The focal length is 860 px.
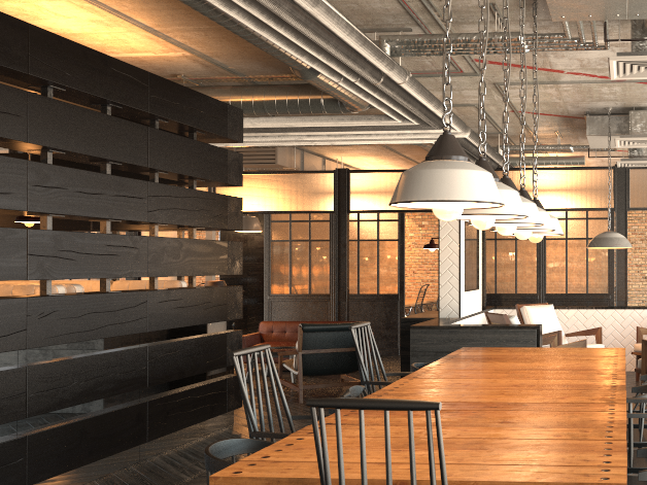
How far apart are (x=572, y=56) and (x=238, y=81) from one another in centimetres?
324

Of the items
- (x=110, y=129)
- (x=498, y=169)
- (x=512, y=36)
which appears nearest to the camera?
(x=512, y=36)

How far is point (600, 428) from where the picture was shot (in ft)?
9.38

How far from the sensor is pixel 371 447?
278cm

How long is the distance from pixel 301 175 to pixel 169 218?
236 inches

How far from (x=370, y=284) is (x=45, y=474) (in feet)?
27.1

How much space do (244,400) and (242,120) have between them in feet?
15.5

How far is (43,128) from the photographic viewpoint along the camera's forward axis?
218 inches

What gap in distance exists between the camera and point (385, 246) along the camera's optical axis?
43.8ft

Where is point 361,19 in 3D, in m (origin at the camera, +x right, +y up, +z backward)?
(0.27, 1.57, -6.17)

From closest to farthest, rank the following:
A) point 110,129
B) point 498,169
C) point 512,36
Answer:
point 512,36 < point 110,129 < point 498,169

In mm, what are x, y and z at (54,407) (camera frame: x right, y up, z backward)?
(-1512, -971, -5602)

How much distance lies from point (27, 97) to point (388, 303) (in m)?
8.50

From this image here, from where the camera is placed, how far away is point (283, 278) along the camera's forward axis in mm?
13900

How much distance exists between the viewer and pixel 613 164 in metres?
14.0

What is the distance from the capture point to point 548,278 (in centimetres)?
1249

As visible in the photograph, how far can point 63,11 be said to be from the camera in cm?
649

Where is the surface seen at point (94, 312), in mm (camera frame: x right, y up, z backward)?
(-1384, -446, -5978)

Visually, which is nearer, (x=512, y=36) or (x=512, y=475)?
(x=512, y=475)

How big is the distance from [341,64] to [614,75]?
190cm

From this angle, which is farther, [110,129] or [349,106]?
[349,106]

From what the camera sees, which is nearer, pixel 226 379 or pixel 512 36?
pixel 512 36

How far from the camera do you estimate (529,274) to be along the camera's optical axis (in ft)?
41.3
